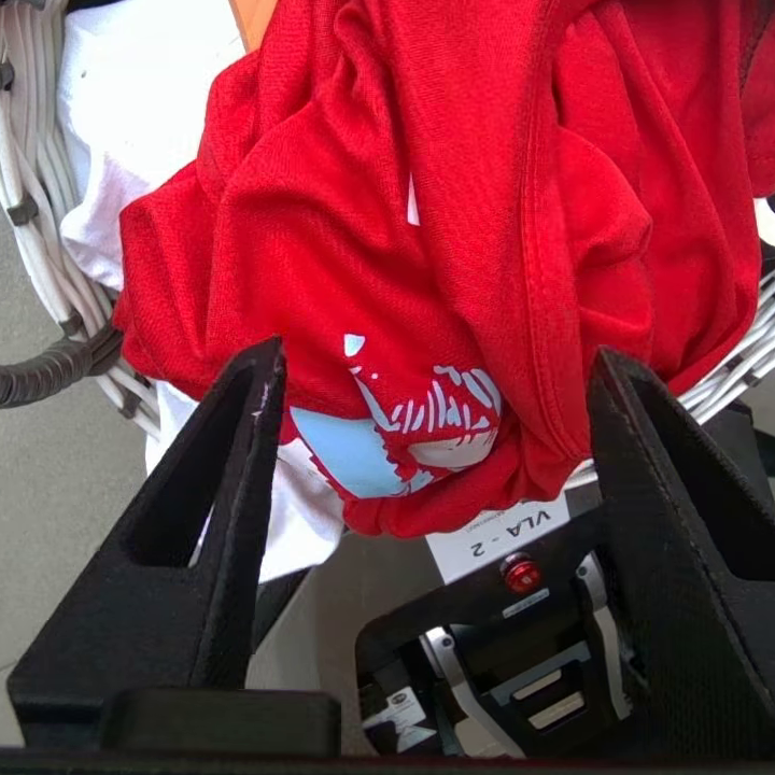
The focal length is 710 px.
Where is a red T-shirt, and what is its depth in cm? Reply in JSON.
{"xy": [440, 214], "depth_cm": 17.3}
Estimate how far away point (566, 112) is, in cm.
19.6
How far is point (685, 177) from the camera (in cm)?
21.2
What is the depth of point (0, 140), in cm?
20.9
